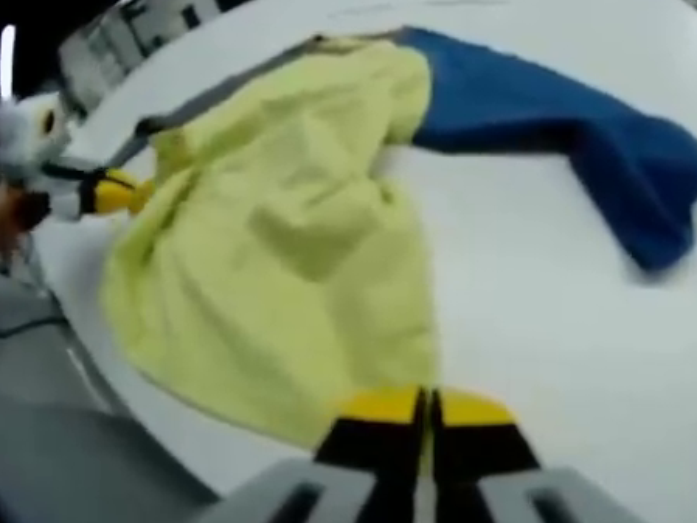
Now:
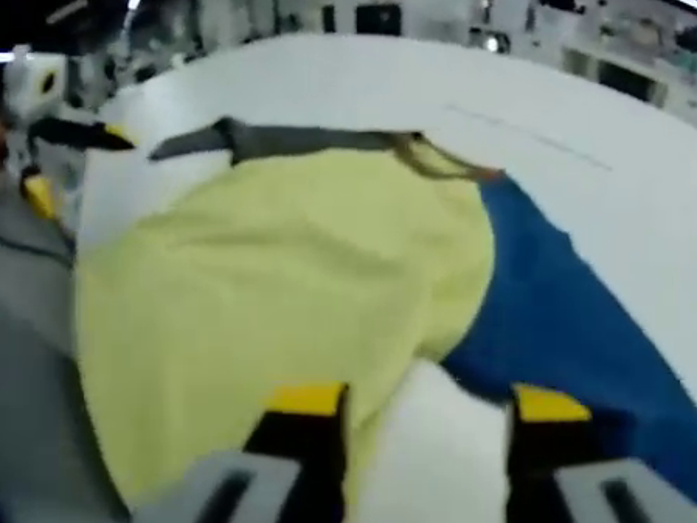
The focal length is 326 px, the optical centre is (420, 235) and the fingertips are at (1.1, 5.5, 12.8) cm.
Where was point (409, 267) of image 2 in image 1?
[362, 97]
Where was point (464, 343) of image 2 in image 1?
[425, 124]
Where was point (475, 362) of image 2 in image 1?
[444, 131]
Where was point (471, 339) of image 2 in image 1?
[432, 118]
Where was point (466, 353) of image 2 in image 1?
[433, 128]
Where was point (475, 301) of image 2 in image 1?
[425, 97]
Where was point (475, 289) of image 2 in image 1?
[421, 91]
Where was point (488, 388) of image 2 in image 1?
[465, 147]
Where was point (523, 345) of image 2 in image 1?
[481, 109]
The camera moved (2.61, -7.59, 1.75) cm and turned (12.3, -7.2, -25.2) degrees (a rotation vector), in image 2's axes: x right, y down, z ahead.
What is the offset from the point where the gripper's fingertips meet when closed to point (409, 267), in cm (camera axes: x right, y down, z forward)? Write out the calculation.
Match in image 1: (362, 97)
Lens distortion: too large to triangulate
Depth by eye ≈ 22.9 cm
Right of the camera = (x - centre x) · depth / focal length = (409 - 420) · 22.9 / 326 = -0.8 cm
Down from the camera = (y - centre y) · depth / focal length = (267 - 235) · 22.9 / 326 = 2.2 cm
From the fingertips = (right, down, depth) - fingertips = (-0.8, 2.2, 22.9) - (1.1, 5.5, 12.8) = (-1.9, -3.3, 10.1) cm
Is that point where the fingertips would close? no
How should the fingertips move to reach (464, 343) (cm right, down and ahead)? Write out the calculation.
Match in image 1: (425, 124)
Lens distortion: small
Corrected for the turn = (425, 124) rotated by (-12.3, 7.2, 25.2) degrees = (495, 215)
Disparity in y = 215 - 343 = -128 px
Pixels from centre = 215 - 235 = -20 px
Depth = (focal length · move down - pixels from centre · move ahead) / disparity = (326 · (-7.59) - (-20) · 1.75) / (-128) = (-2474.34 - (-35)) / (-128) = -2439.34 / (-128) = 19.1 cm
Right of the camera ≈ 2.6 cm
Down from the camera ≈ 6.6 cm
From the fingertips = (right, down, depth) - fingertips = (2.6, 6.6, 19.1) - (1.1, 5.5, 12.8) = (1.5, 1.1, 6.3) cm
Is that point where the fingertips would close? no
